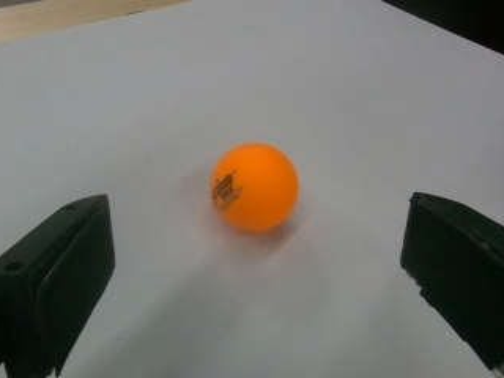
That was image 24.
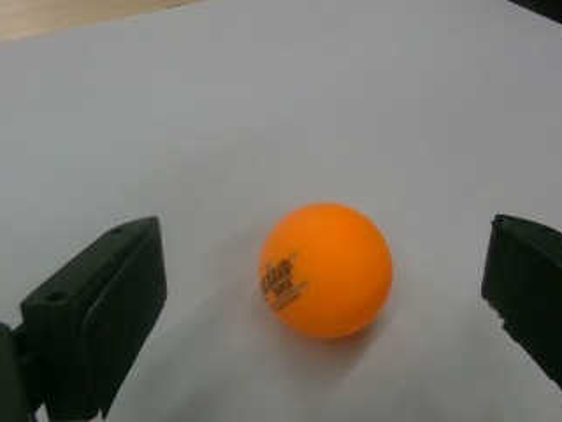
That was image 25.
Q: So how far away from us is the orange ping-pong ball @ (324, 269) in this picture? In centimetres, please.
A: 9.8 centimetres
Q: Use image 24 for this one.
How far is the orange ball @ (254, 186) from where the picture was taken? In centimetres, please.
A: 13.8 centimetres
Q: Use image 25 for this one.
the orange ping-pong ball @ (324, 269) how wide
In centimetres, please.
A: 3.7 centimetres
